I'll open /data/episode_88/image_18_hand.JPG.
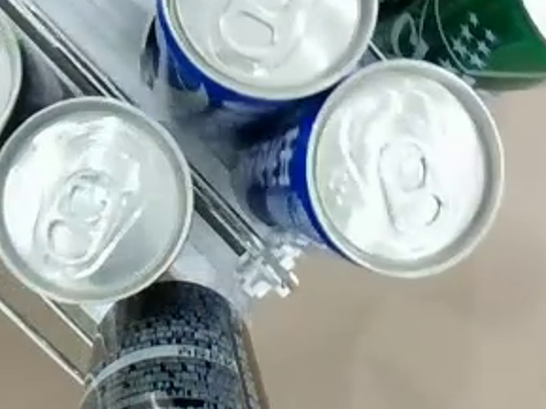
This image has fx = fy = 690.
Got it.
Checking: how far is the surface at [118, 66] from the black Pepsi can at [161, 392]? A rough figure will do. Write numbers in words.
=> one hundred eighty-five millimetres
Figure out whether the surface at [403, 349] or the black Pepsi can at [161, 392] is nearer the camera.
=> the black Pepsi can at [161, 392]
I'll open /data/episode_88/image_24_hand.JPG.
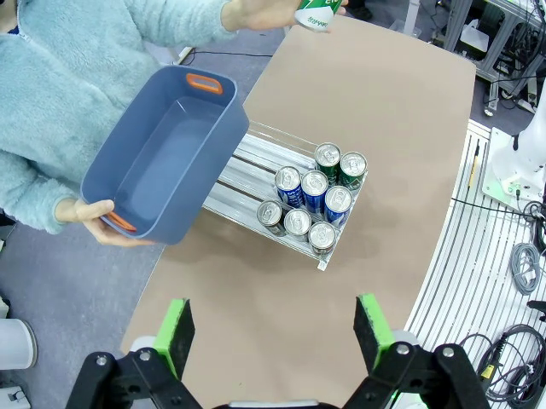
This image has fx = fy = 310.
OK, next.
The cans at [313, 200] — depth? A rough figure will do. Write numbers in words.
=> five hundred ninety-four millimetres
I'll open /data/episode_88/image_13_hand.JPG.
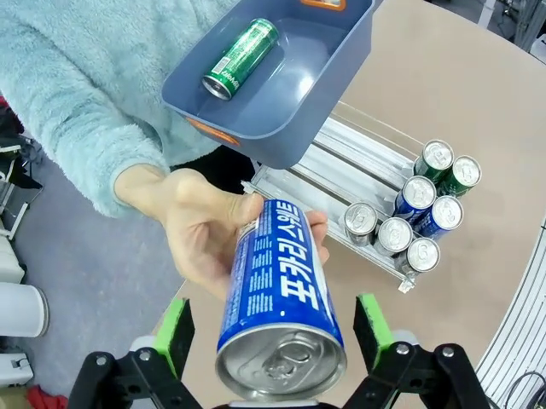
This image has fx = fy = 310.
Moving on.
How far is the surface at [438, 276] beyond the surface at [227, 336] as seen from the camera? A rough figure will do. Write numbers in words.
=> four hundred ten millimetres
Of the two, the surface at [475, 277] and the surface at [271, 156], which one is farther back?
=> the surface at [475, 277]
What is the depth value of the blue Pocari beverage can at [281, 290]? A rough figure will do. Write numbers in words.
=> one hundred eighteen millimetres
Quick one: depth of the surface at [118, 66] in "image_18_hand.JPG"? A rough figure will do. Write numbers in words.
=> two hundred eighty-one millimetres
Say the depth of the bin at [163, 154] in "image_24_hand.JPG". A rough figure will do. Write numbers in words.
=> five hundred eighty-three millimetres
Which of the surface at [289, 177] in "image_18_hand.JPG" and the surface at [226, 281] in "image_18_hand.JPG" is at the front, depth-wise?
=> the surface at [289, 177] in "image_18_hand.JPG"
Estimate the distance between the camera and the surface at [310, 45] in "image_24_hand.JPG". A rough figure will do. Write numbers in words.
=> eight hundred thirty-eight millimetres
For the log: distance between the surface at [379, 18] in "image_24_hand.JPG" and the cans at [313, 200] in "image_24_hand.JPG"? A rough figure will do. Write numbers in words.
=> two thousand seventy-one millimetres
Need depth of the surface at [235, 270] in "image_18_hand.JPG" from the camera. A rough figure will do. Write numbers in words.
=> two hundred ninety-five millimetres
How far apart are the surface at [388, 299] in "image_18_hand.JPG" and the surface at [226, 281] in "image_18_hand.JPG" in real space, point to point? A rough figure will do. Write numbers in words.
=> seventy-nine millimetres
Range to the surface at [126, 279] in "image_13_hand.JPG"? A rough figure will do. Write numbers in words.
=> one thousand six hundred twelve millimetres
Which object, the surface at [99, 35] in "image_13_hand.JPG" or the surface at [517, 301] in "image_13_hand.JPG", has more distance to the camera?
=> the surface at [517, 301] in "image_13_hand.JPG"
